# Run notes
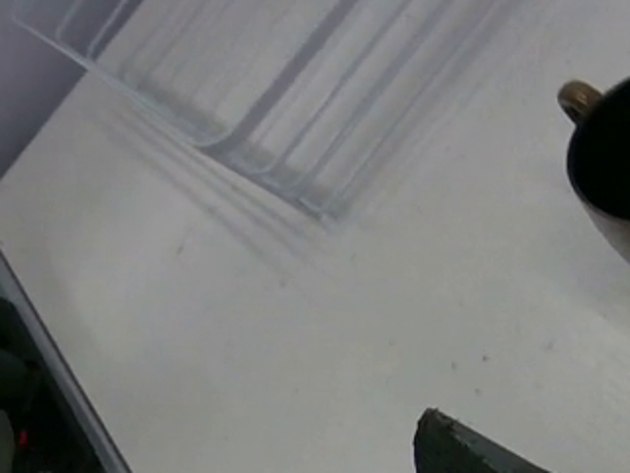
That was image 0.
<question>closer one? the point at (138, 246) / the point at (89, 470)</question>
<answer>the point at (89, 470)</answer>
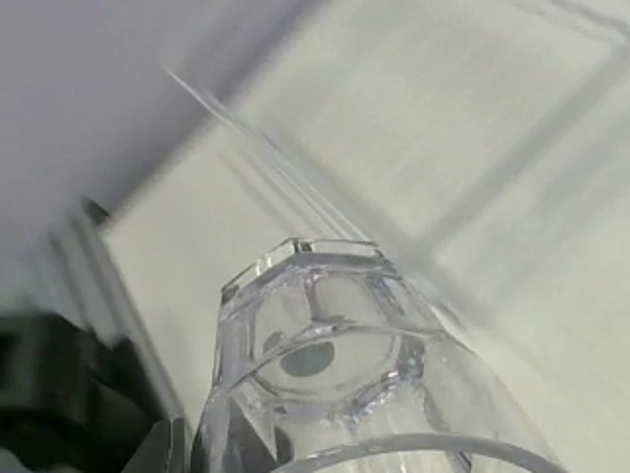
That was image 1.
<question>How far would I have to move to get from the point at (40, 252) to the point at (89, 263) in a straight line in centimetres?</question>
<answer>8.5 centimetres</answer>
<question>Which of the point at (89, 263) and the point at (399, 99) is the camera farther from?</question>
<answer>the point at (89, 263)</answer>
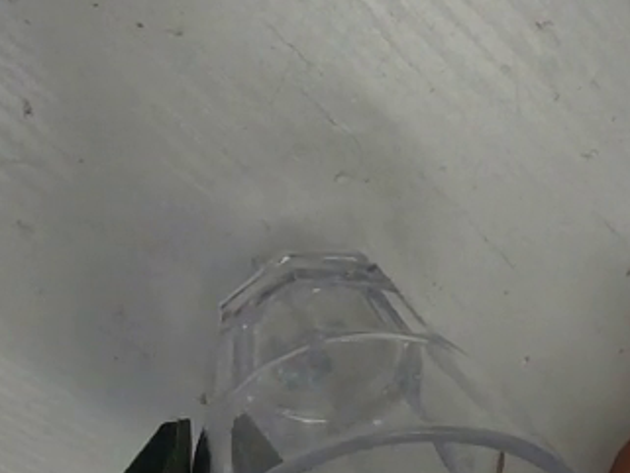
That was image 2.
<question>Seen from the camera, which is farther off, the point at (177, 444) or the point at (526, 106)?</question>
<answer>the point at (526, 106)</answer>
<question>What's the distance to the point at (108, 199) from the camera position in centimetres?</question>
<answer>15.3 centimetres</answer>
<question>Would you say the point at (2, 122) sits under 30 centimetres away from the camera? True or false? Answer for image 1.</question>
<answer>false</answer>
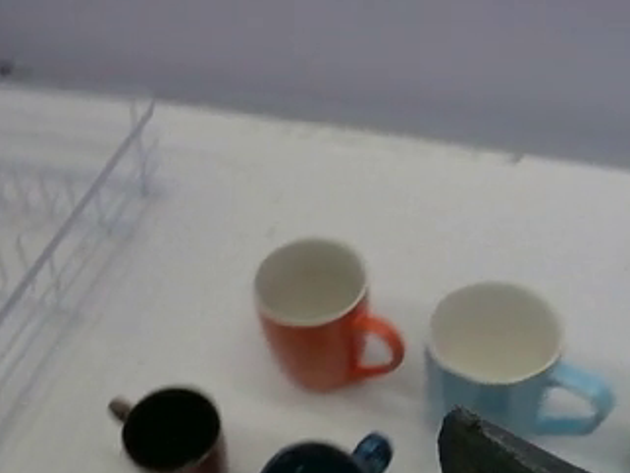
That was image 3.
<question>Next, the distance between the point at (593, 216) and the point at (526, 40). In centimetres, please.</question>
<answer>16.6 centimetres</answer>
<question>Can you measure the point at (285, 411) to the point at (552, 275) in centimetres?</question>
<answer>24.7 centimetres</answer>
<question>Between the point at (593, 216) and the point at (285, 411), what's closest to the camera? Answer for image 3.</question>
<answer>the point at (285, 411)</answer>
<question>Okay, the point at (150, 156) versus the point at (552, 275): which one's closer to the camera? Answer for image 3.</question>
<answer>the point at (552, 275)</answer>
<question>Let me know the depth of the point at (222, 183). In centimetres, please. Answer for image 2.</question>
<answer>15.7 centimetres</answer>
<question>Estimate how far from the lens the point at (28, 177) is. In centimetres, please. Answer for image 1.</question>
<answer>71.0 centimetres</answer>
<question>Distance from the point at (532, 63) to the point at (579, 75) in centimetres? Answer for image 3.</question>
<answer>4.1 centimetres</answer>
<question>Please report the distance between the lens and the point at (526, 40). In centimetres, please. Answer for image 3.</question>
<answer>72.4 centimetres</answer>
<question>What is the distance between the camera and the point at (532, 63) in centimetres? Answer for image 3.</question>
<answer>73.8 centimetres</answer>
